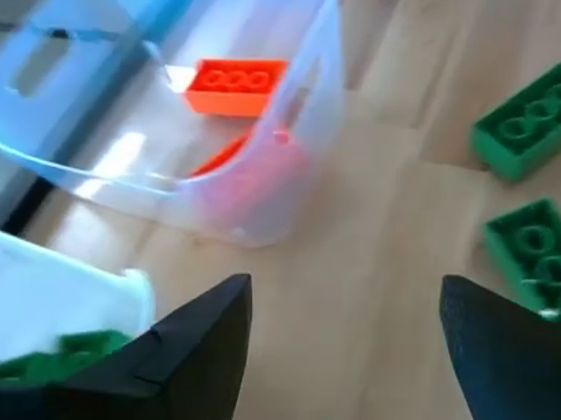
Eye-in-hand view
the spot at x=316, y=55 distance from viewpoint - 21.7 centimetres.
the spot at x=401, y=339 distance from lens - 20.1 centimetres.
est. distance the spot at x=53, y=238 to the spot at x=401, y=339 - 23.4 centimetres.
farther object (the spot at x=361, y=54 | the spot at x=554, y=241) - The spot at x=361, y=54.
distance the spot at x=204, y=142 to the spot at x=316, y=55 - 11.6 centimetres.
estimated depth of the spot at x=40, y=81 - 31.1 centimetres.
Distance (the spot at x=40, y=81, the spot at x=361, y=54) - 21.7 centimetres.
